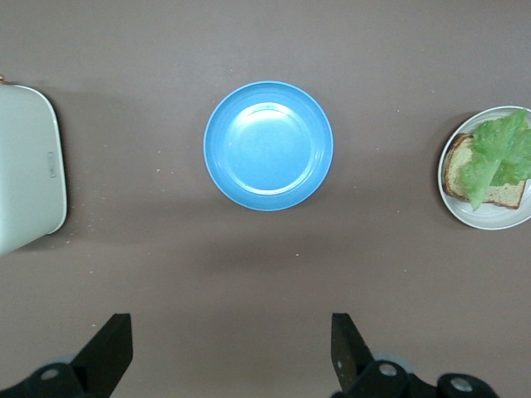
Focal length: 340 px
<question>In gripper-forward terms, how far away is the white toaster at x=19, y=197 from the tips (mm)?</question>
<answer>268 mm</answer>
<question>How far away from the viewer does the blue plate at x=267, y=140 sit (mm)?</question>
<answer>535 mm</answer>
<question>teleop check: sideways distance from claw to the blue plate (mm)?</question>
<answer>right by 31 mm</answer>
<question>Left or right: where is the white toaster relative to the jaws?</question>
<answer>left</answer>
